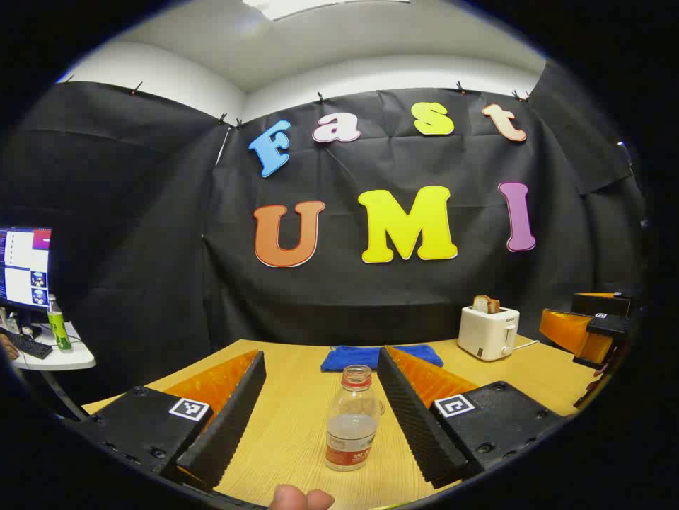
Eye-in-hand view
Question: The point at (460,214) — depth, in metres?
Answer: Roughly 0.699 metres

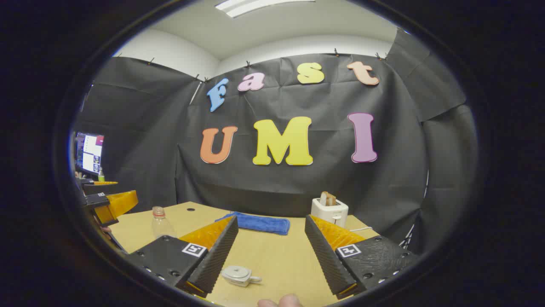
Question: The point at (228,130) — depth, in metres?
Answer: Roughly 0.942 metres

